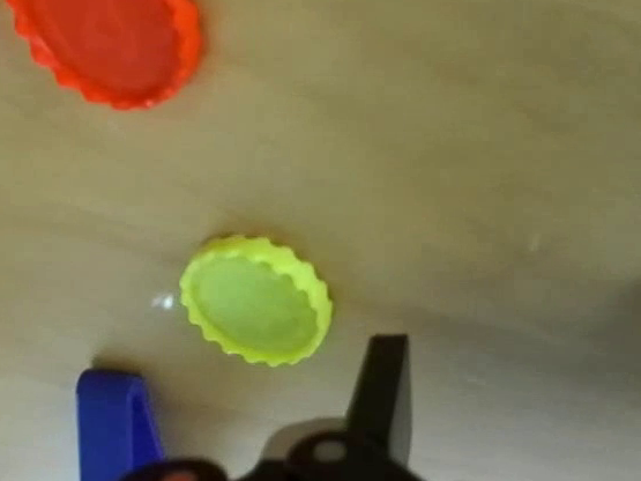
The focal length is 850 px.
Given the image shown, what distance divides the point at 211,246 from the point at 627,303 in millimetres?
85

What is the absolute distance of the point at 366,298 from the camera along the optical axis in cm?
18.0

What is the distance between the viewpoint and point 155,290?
20.0 cm

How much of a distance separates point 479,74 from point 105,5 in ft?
0.208

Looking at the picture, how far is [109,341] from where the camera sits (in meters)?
0.216

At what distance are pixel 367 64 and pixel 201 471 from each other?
72 millimetres

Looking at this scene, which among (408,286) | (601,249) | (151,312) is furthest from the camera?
(151,312)

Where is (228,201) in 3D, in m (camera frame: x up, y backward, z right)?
(0.008, -0.176, -0.018)

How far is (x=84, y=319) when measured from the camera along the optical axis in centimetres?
21.4

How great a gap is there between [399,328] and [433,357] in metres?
0.010

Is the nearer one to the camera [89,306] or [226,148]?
[226,148]

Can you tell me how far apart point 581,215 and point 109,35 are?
8.8cm

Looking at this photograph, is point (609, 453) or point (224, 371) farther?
point (224, 371)

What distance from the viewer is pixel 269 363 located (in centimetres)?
19.3

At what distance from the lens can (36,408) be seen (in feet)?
0.800

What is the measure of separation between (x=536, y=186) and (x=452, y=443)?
0.078 meters

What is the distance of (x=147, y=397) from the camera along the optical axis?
225 mm

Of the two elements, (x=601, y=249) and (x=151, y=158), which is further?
(x=151, y=158)

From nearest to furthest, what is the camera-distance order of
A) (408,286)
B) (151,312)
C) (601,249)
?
1. (601,249)
2. (408,286)
3. (151,312)

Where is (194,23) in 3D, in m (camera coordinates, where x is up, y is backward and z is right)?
(0.036, -0.150, -0.020)

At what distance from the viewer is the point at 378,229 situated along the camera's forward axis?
0.548ft

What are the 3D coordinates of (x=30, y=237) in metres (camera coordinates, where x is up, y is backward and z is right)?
(0.000, -0.202, -0.062)

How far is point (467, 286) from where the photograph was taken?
0.552 ft
